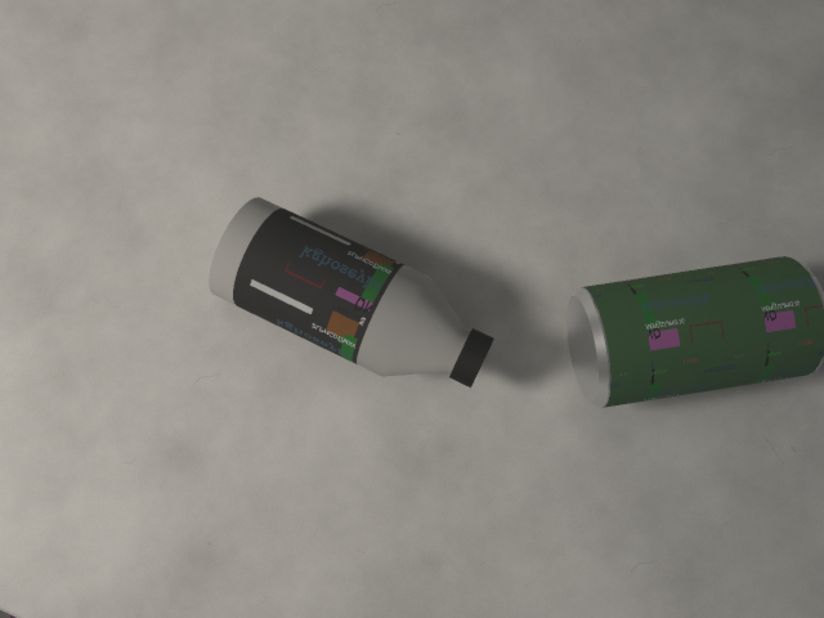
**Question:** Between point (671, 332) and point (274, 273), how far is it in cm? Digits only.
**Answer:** 20

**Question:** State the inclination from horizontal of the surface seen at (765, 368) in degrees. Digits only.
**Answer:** 59

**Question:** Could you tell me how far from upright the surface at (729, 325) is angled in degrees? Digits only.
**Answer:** 82

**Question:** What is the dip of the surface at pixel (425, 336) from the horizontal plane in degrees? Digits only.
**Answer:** 32

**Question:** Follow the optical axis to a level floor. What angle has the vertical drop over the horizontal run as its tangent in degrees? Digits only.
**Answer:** 76

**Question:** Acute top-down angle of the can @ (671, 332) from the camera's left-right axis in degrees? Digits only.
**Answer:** 9

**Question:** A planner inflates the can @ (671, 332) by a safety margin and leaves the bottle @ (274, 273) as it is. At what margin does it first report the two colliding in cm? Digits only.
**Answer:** 5

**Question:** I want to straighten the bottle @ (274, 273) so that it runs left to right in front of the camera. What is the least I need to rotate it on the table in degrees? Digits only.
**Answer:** 26

